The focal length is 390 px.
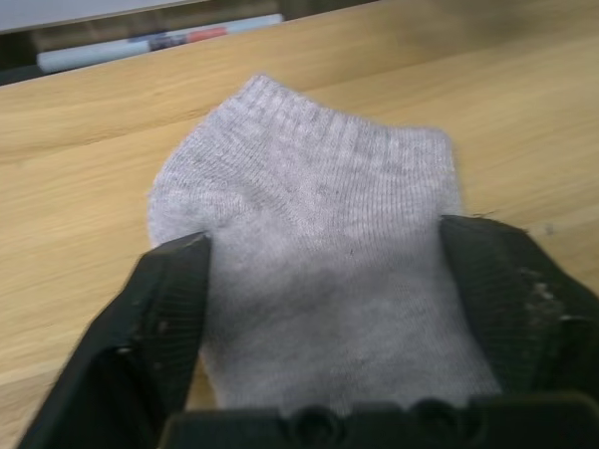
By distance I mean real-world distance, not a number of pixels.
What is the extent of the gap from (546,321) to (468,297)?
25 mm

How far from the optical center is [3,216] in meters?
0.120

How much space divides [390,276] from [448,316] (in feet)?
0.054

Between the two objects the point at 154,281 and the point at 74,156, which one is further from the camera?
the point at 74,156

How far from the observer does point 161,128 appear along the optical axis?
129 mm

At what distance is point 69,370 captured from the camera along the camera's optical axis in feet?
0.198

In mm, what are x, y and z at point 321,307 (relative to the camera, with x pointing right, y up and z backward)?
(5, -20, -96)

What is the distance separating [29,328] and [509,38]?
194 mm

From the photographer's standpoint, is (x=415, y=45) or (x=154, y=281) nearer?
(x=154, y=281)

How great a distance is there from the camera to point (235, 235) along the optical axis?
0.104 meters

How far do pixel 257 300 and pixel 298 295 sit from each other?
10 mm

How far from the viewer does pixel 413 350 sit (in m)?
0.092

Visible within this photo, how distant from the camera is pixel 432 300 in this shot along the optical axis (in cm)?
9.6

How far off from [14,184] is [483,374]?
0.146 metres

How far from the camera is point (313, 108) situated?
4.81 inches

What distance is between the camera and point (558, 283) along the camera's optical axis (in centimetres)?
6.7

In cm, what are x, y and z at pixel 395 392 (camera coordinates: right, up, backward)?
(2.1, -3.7, -8.7)

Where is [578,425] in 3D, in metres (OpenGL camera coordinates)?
(0.038, -0.027, -0.053)

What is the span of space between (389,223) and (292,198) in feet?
0.088

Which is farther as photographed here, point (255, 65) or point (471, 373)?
point (255, 65)

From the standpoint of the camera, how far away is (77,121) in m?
0.134
